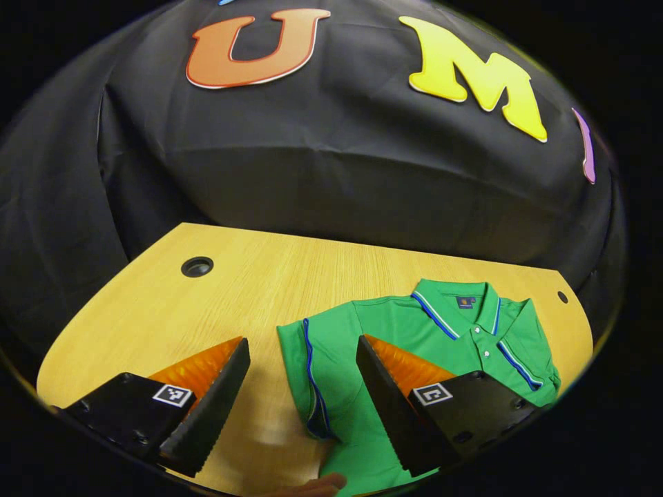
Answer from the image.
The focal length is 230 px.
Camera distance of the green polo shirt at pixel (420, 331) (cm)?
24.2 cm.
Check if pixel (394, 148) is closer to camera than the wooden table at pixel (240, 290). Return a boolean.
False
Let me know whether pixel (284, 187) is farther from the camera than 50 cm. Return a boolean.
False
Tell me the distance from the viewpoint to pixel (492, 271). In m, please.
0.383 m.
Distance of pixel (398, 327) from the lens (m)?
0.247 m.
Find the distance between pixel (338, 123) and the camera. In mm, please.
312 mm.
